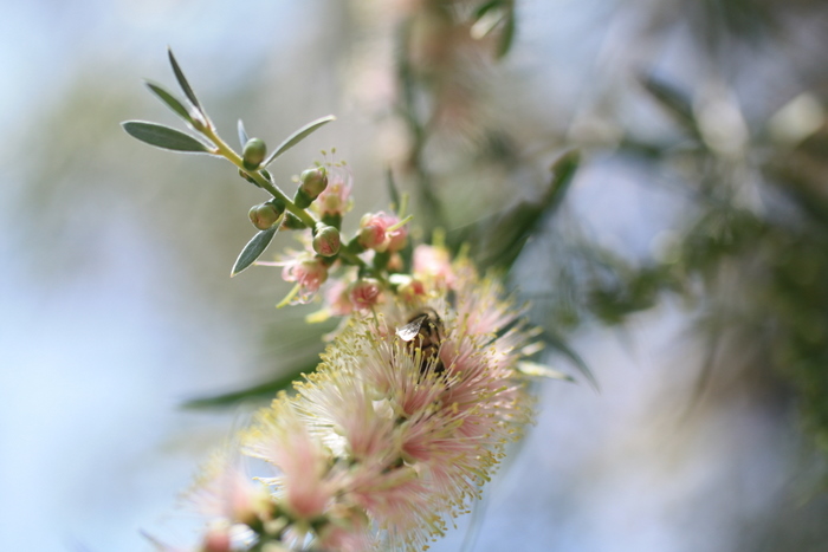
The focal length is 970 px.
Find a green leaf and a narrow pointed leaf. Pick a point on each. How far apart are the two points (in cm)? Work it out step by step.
Green leaf: at (254, 390), depth ≈ 20.7 cm
Narrow pointed leaf: at (517, 220), depth ≈ 21.9 cm
Gap in the image plane ≈ 6.8 cm
Depth gap = 21.9 - 20.7 = 1.2 cm
Total distance = sqrt(gap in the image plane^2 + depth gap^2) = sqrt(6.8^2 + 1.2^2) = 6.9 cm
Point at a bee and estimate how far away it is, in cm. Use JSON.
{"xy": [425, 338], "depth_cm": 17.7}
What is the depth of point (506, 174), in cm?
28.3
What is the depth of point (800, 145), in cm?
29.5
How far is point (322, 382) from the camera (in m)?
0.17
